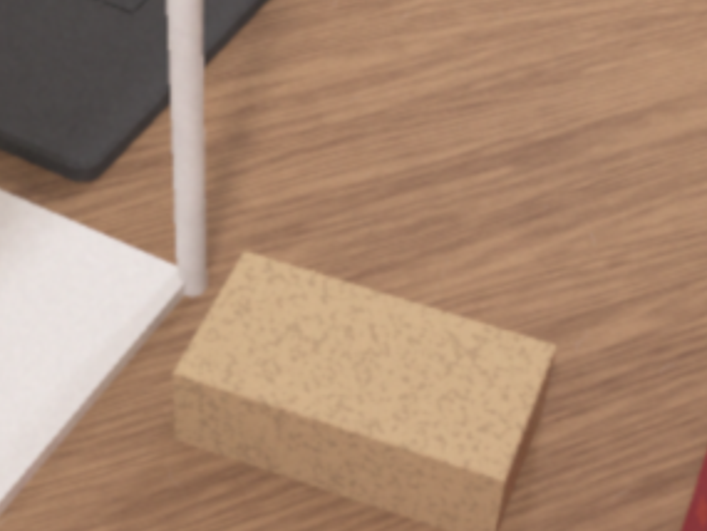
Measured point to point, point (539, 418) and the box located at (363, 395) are 7.8 cm apart.
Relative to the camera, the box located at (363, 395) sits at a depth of 58.8 cm.
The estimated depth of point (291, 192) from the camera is 71.3 cm.
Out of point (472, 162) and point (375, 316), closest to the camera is point (375, 316).
